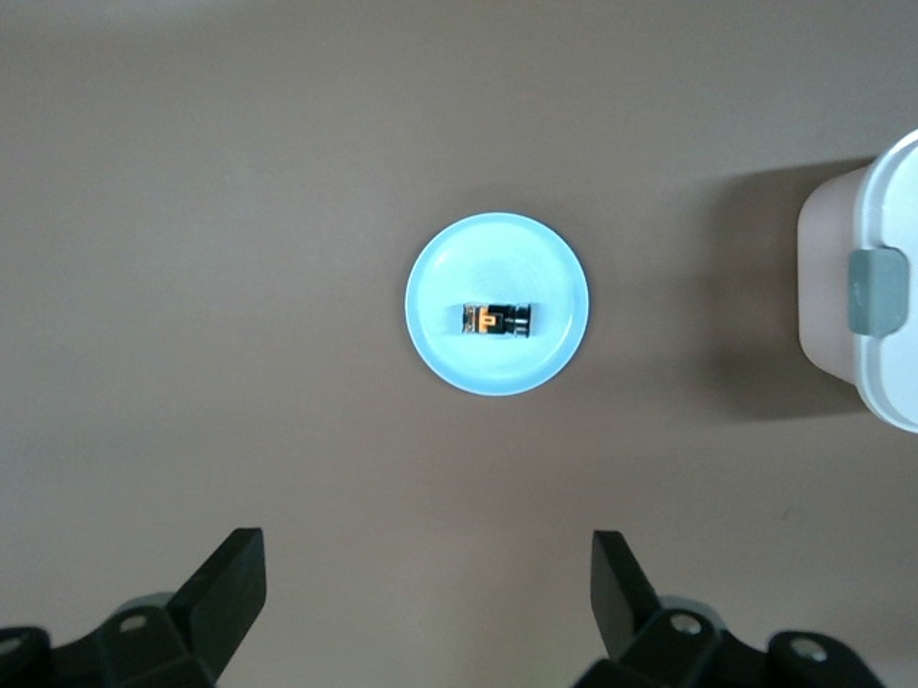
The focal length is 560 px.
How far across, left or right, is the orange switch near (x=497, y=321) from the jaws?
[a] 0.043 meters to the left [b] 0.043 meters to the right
b
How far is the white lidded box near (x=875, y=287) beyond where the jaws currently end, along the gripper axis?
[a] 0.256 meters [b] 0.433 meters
a
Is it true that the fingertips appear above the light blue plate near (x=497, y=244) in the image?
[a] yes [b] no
b
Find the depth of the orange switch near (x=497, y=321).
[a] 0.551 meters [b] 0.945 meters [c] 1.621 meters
a
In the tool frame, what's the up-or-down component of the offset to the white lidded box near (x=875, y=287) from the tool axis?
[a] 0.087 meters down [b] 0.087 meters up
b
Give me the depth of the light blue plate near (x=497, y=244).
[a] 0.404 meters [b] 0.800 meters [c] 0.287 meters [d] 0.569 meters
d
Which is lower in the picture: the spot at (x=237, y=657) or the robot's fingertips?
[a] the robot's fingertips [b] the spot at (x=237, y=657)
b
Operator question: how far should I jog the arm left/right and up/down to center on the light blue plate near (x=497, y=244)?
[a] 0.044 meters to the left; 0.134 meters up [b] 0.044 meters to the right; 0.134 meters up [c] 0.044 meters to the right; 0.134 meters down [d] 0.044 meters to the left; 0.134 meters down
b
